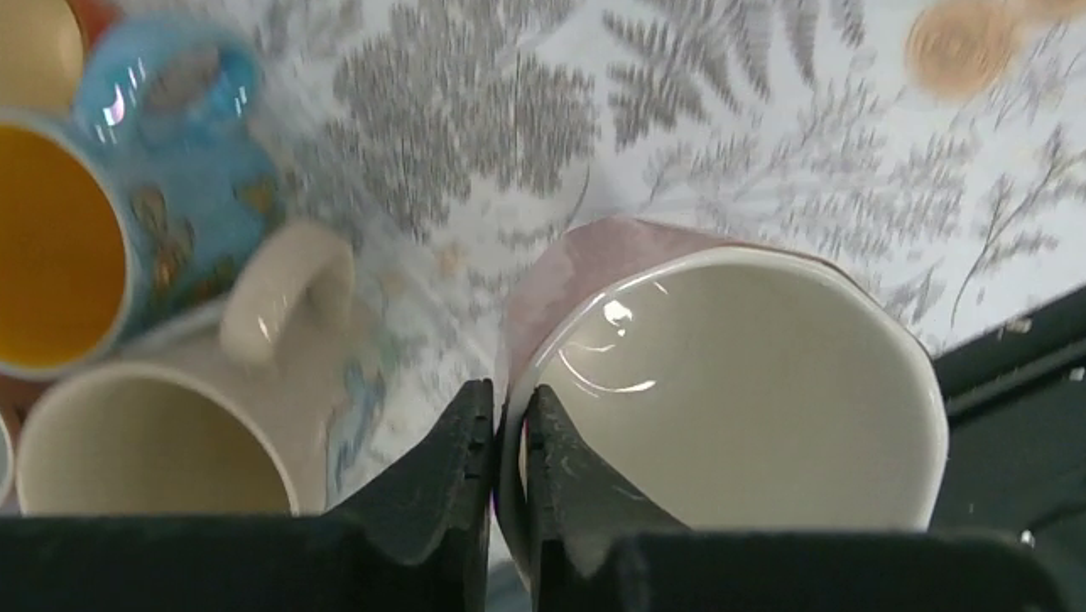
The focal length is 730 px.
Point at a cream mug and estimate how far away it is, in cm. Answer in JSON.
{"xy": [740, 379], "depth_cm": 17.2}
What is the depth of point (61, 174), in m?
0.23
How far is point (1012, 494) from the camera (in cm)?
32.4
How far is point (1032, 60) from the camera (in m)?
0.28
